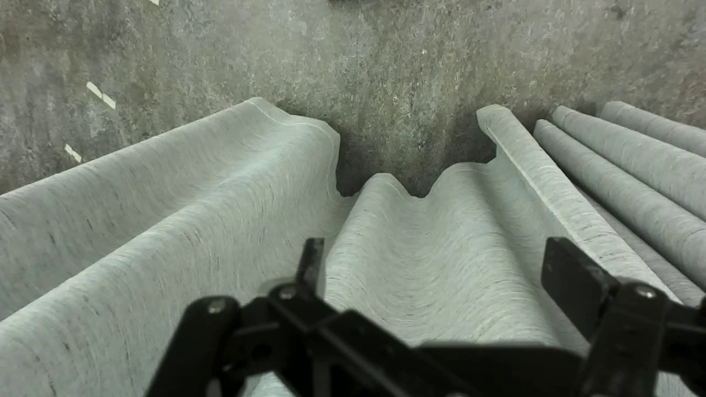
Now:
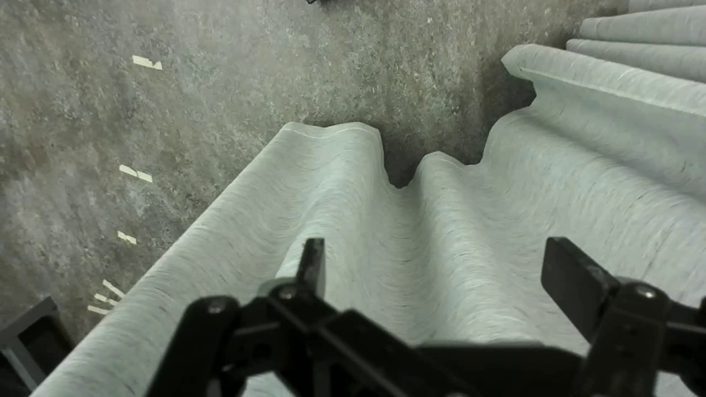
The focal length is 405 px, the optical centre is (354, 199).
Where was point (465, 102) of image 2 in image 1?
[432, 139]
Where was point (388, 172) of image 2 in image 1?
[339, 179]
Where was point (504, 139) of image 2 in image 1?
[446, 184]
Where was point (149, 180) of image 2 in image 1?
[112, 105]
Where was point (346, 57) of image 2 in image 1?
[336, 57]
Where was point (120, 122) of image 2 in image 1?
[101, 41]
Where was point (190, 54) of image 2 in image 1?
[190, 0]
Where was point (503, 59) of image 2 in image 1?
[477, 112]
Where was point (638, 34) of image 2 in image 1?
[591, 134]
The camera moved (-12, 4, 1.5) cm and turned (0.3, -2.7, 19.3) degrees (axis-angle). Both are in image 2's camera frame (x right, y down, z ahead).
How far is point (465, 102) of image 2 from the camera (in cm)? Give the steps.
In image 1: (432, 139)
Lens distortion: small
Corrected for the turn = (432, 139) rotated by (-0.3, 2.7, -19.3) degrees = (427, 115)
Disparity in x = 427 - 465 = -38 px
Pixels from centre = 427 - 354 = 73 px
Depth = (focal length * move right - pixels from centre * move ahead) / disparity = (405 * (-12) - 73 * 1.5) / (-38) = (-4860 - 109.5) / (-38) = -4969.5 / (-38) = 130.8 cm
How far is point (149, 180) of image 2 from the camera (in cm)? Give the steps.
In image 1: (112, 105)
Lens distortion: small
Corrected for the turn = (112, 105) rotated by (-0.3, 2.7, -19.3) degrees = (121, 189)
Disparity in x = 121 - 149 = -28 px
Pixels from centre = 121 - 354 = -233 px
Depth = (focal length * move right - pixels from centre * move ahead) / disparity = (405 * (-12) - (-233) * 1.5) / (-28) = (-4860 - (-349.5)) / (-28) = -4510.5 / (-28) = 161.1 cm
